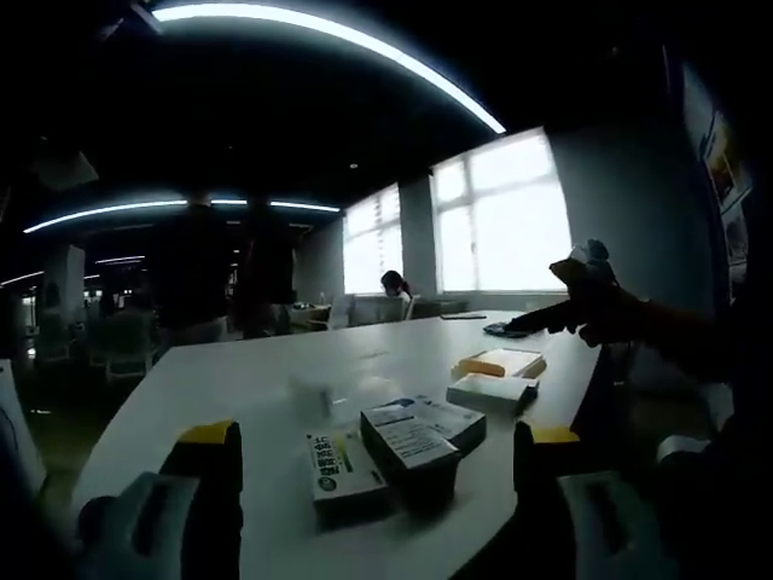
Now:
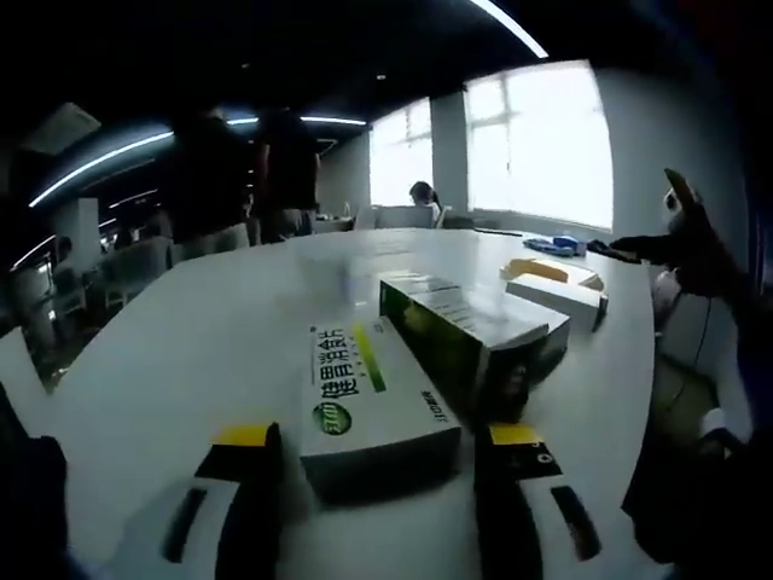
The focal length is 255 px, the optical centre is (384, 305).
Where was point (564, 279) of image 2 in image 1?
[501, 374]
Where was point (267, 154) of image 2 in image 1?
[251, 250]
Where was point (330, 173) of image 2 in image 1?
[305, 259]
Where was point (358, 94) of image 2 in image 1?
[333, 181]
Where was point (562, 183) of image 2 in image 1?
[524, 256]
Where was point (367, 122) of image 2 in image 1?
[341, 209]
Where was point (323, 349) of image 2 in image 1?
[317, 449]
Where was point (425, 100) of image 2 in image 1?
[394, 187]
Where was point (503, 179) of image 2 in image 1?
[468, 261]
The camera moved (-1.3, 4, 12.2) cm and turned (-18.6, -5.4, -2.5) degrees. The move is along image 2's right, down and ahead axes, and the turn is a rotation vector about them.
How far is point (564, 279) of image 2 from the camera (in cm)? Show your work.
In image 1: (501, 374)
Lens distortion: too large to triangulate
Estimated depth ≈ 32.5 cm
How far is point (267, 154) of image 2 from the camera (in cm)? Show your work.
In image 1: (251, 250)
Lens distortion: too large to triangulate
Estimated depth ≈ 111.7 cm
